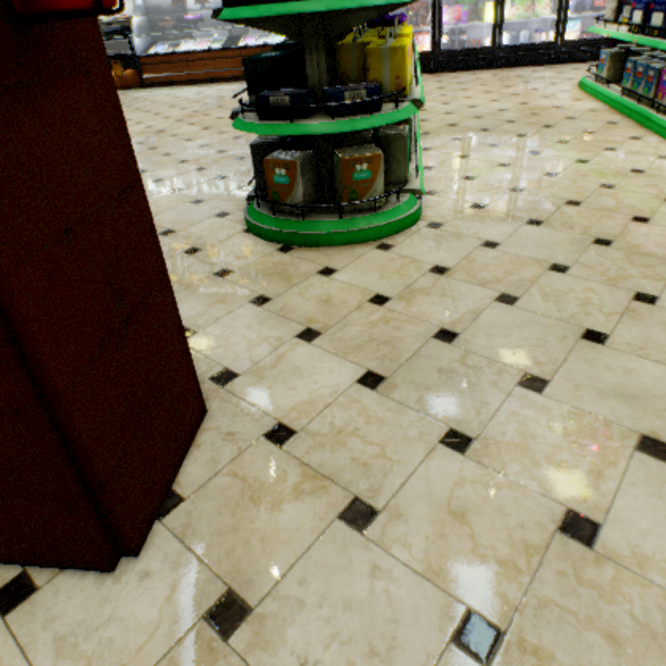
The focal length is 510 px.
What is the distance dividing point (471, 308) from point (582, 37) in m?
8.53

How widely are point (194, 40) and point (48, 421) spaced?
11439mm

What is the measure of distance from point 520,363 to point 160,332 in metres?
1.40

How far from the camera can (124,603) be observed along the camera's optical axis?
4.65 feet

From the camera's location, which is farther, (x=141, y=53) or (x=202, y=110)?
(x=141, y=53)

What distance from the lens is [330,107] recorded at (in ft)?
9.04

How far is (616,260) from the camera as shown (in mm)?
2709

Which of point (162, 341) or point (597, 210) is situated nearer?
point (162, 341)

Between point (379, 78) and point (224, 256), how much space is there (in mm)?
1508

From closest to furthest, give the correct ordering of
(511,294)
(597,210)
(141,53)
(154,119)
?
(511,294)
(597,210)
(154,119)
(141,53)

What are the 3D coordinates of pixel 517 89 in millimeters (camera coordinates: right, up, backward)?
(2604, 3453, -6918)

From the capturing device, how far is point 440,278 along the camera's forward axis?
2715mm

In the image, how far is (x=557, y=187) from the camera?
3666mm

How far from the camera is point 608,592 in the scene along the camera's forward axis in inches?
52.6

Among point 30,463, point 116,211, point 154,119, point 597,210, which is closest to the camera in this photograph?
point 30,463

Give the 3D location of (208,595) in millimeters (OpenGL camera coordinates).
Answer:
(-334, -695, -1416)

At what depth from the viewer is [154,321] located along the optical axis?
1.58 metres

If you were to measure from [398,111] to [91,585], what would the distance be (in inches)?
106

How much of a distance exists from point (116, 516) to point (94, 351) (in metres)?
0.47

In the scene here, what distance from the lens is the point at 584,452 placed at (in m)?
1.69

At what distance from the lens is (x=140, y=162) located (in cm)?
530

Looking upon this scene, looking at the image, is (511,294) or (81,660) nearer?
(81,660)

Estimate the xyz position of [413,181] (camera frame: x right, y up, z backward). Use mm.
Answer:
(579, 1109, -3600)
